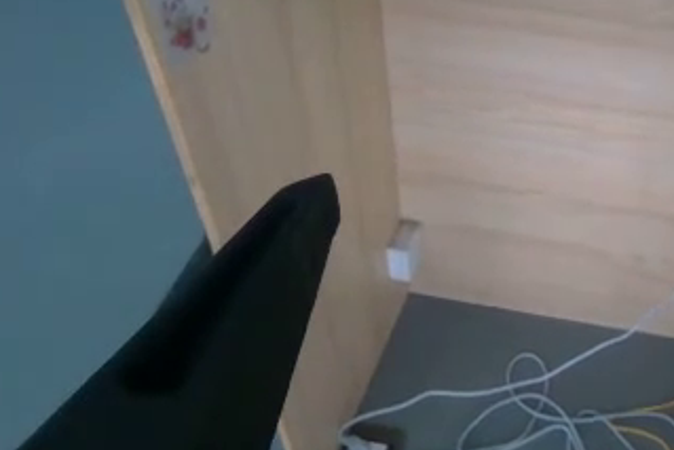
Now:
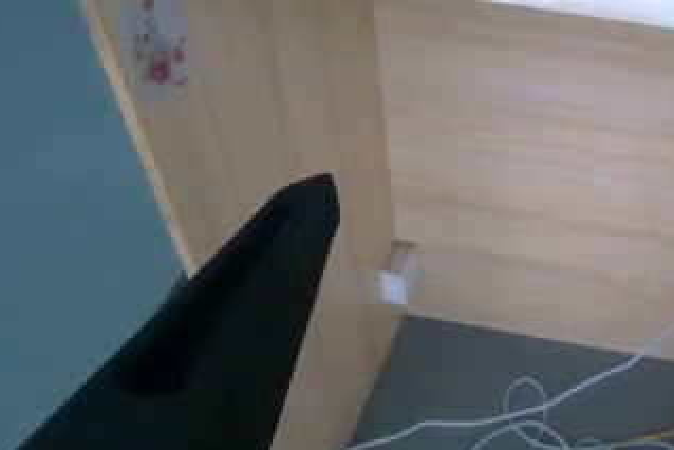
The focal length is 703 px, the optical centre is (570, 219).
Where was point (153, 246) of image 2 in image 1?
[162, 228]
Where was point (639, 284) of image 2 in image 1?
[635, 260]
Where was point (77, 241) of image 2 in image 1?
[87, 225]
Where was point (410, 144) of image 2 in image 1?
[414, 123]
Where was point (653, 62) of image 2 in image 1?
[648, 41]
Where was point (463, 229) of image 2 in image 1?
[465, 207]
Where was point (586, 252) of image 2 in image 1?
[584, 229]
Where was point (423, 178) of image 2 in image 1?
[427, 157]
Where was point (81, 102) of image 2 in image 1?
[89, 91]
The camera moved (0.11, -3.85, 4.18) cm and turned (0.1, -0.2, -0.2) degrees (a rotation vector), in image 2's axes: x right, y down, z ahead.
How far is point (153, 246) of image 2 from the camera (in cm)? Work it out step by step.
Same point in image 1: (162, 228)
Lens distortion: too large to triangulate
Depth by eye: about 149.8 cm
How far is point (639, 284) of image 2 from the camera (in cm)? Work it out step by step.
Same point in image 1: (635, 260)
Lens distortion: small
Corrected for the turn = (635, 260) rotated by (-0.1, 0.2, 0.2) degrees = (637, 261)
Disparity in y = 261 - 284 = -23 px
Pixels from centre = 261 - 219 = 42 px
Depth = (focal length * move down - pixels from centre * move ahead) / disparity = (703 * (-3.85) - 42 * 4.18) / (-23) = (-2706.55 - 175.56) / (-23) = -2882.11 / (-23) = 125.3 cm
